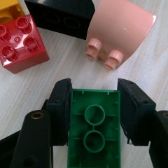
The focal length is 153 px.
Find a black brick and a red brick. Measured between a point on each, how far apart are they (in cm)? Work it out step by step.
Black brick: pixel (62, 16), depth ≈ 10.7 cm
Red brick: pixel (19, 43), depth ≈ 10.7 cm
Gap across the image ≈ 3.6 cm
Depth gap = 10.7 - 10.7 = 0.0 cm
Total distance = sqrt(gap across the image^2 + depth gap^2) = sqrt(3.6^2 + 0.0^2) = 3.6 cm
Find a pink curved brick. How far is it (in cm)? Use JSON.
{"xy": [117, 31], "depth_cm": 8.7}
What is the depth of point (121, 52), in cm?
9.8
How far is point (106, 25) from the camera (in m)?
0.09
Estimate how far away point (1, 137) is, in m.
0.11
